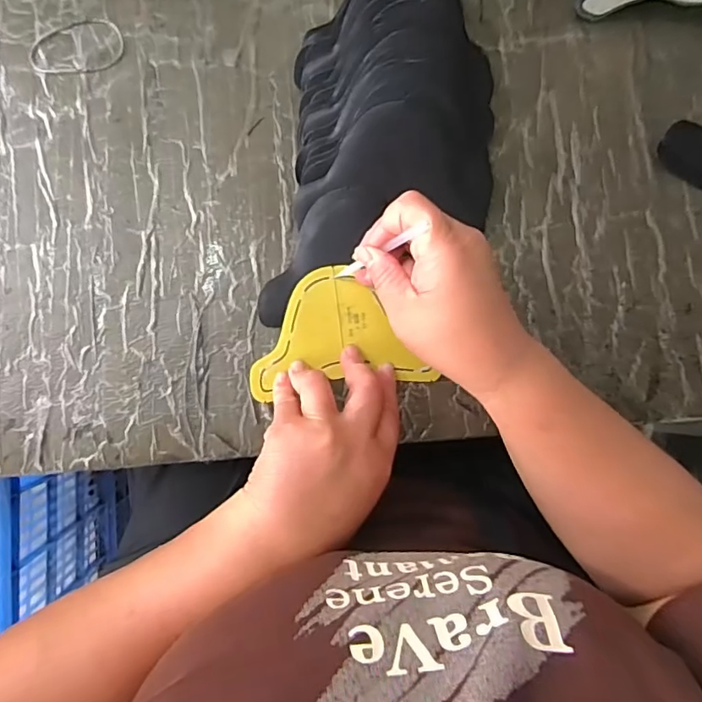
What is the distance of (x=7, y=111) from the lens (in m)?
0.358

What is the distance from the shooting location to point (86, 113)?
1.200 ft

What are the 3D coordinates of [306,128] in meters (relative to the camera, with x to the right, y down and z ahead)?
(-0.034, -0.166, 0.369)

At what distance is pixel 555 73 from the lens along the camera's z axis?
1.333ft

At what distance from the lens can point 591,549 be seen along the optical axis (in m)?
0.344

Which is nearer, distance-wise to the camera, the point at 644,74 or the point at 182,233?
the point at 182,233

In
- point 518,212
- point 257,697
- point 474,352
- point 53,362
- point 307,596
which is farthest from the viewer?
point 518,212

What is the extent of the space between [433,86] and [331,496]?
27.9 cm

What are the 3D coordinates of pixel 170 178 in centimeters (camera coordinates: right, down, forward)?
(-13.8, -13.2, 37.0)

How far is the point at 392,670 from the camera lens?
9.21 inches

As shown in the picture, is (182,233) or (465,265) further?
(182,233)

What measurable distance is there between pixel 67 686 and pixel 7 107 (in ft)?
1.281

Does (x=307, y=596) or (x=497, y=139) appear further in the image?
(x=497, y=139)

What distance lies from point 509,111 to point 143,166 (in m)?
0.287

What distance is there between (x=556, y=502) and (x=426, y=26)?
1.076ft

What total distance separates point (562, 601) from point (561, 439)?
86 millimetres

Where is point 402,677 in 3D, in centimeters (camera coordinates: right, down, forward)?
(2.1, 14.2, 23.2)

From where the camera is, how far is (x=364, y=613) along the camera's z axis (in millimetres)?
254

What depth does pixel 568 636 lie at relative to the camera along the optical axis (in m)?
0.245

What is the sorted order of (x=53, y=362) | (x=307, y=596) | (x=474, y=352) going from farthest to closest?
(x=53, y=362) → (x=474, y=352) → (x=307, y=596)

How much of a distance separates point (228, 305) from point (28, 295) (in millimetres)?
147

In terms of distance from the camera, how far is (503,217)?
0.398 metres

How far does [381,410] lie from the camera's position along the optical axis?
33.8 cm
